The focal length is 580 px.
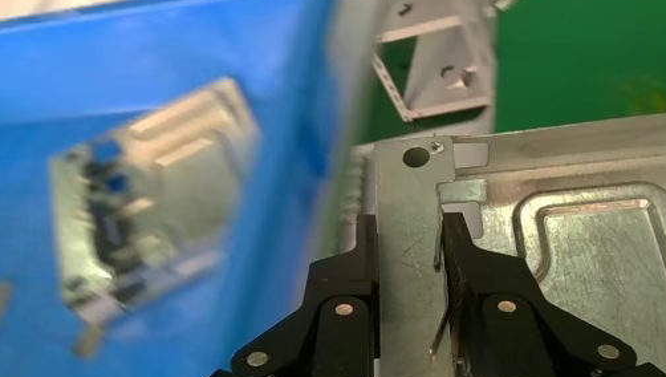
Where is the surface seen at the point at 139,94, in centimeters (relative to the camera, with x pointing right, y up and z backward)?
(-12.8, 6.2, -40.0)

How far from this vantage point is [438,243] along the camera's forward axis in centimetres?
15.2

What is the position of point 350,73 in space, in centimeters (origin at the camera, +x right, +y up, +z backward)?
(1.2, 7.1, -36.3)

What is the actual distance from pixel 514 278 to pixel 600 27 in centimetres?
63.4

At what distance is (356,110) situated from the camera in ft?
1.15

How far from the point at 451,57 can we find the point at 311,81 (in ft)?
6.49

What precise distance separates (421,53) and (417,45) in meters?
0.07

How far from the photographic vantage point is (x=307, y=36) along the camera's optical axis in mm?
290

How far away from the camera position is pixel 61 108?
42.1 cm

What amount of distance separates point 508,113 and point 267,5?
393 millimetres

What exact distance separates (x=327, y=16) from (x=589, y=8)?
0.52 m

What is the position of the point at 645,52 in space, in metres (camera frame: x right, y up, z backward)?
(0.335, 0.146, -0.604)

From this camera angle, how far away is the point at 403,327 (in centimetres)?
13.9

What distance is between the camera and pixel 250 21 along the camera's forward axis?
0.34m

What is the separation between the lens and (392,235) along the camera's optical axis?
0.16m

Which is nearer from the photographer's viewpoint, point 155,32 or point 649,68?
point 155,32

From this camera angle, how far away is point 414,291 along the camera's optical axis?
14.5 centimetres

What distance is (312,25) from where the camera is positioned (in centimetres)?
29.3

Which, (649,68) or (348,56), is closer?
(348,56)

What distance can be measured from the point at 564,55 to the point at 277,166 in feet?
1.72
